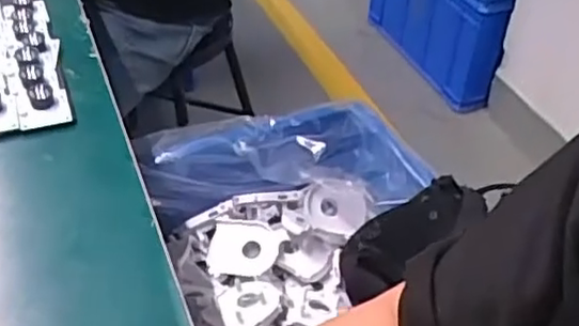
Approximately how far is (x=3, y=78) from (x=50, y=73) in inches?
1.69

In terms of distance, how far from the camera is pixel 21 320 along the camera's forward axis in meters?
0.445

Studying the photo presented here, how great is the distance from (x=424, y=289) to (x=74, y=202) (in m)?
0.277

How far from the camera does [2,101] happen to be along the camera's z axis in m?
0.594

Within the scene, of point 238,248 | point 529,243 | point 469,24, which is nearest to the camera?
point 529,243

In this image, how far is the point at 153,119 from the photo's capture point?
1512 millimetres

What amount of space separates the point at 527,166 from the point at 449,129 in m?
0.210

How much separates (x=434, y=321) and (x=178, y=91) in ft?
3.928

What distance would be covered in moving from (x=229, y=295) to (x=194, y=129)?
19.9 centimetres

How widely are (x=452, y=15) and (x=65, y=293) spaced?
1.280m

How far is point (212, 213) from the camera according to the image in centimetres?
83.0

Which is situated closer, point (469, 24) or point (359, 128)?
point (359, 128)

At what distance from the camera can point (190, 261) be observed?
0.805 meters

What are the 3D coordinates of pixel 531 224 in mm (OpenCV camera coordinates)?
(103, 27, 324)

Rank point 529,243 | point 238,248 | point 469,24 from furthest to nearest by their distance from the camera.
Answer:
1. point 469,24
2. point 238,248
3. point 529,243

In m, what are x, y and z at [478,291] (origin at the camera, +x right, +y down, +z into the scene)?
(0.086, 0.060, 0.343)

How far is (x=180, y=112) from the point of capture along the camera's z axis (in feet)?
5.017

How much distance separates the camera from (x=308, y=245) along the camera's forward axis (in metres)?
0.814

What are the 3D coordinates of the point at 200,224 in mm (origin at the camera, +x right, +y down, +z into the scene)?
(-107, 73, 830)

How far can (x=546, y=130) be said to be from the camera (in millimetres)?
1728

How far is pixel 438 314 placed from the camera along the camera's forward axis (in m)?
0.358

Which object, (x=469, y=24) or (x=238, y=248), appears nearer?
(x=238, y=248)
